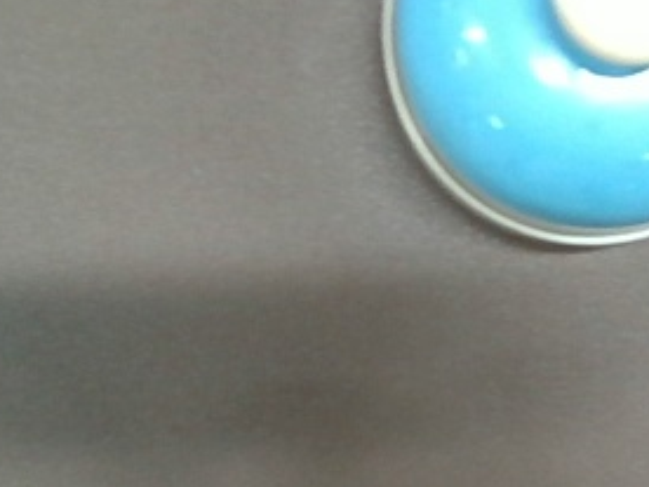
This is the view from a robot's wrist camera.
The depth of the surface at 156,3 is 0.156 metres.
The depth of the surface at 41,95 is 0.159 metres.
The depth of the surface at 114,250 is 0.158 metres.
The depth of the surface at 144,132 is 0.157 metres.
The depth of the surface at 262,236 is 0.154 metres.
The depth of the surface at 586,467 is 0.147 metres.
